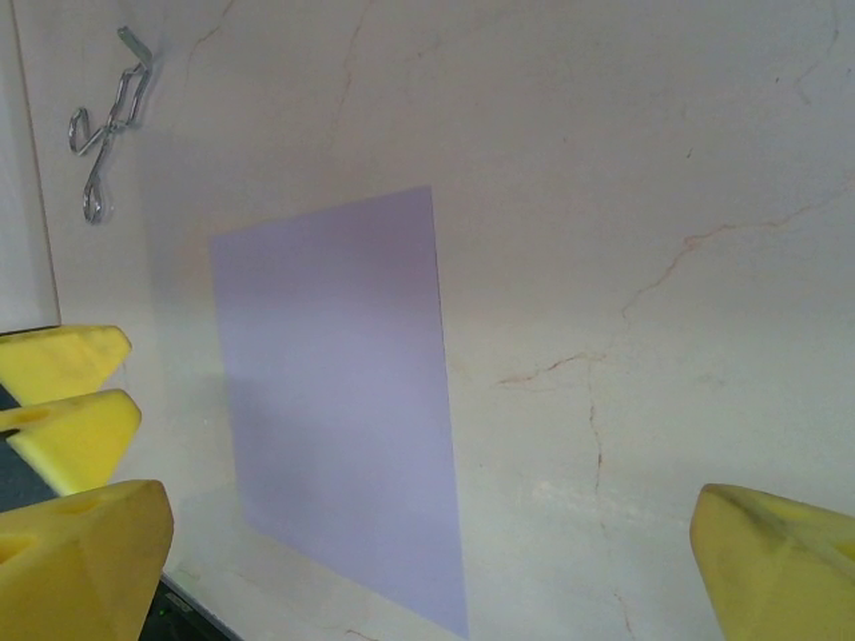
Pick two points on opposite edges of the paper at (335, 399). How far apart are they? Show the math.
Actual span: about 19.4 cm
Edges: (320, 213), (351, 579)
Span in the image = sqrt((351 - 320)^2 + (579 - 213)^2) = 367 px
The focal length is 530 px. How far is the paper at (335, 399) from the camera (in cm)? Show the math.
Depth = focal length * actual span / span in the image = 530 * 19.4 / 367 = 28.0 cm
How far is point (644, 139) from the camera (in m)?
0.15
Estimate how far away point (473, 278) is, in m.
0.20
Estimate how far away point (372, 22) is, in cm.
21.9
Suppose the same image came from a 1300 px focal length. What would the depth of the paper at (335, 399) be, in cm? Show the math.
Depth = focal length * actual span / span in the image = 1300 * 19.4 / 367 = 68.7 cm
